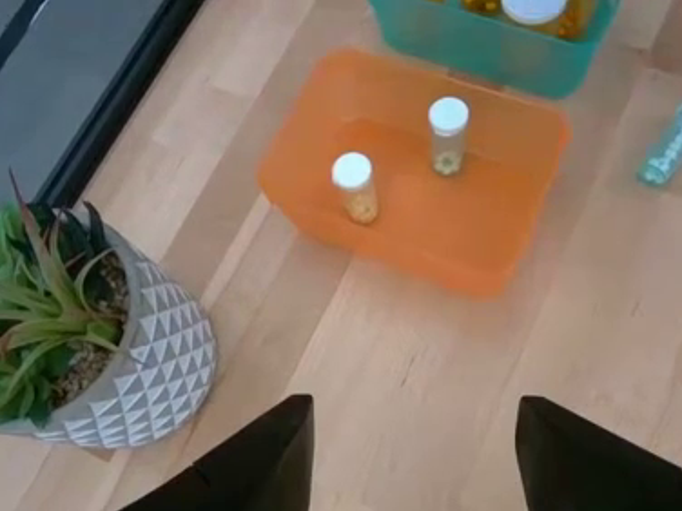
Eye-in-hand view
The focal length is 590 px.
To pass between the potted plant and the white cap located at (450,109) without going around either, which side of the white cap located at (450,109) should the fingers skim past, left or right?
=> left
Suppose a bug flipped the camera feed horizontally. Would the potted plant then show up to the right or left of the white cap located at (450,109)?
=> right
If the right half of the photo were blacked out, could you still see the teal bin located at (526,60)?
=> no
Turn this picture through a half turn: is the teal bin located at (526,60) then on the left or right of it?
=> left
